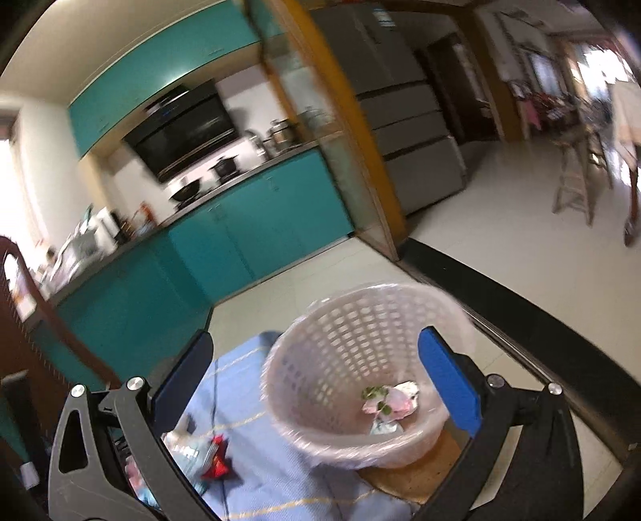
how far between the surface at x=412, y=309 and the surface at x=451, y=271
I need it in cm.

85 centimeters

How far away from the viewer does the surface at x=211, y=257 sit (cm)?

174 centimeters

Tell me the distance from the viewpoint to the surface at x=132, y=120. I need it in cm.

141 centimeters

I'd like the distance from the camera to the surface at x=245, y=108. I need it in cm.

186 centimeters

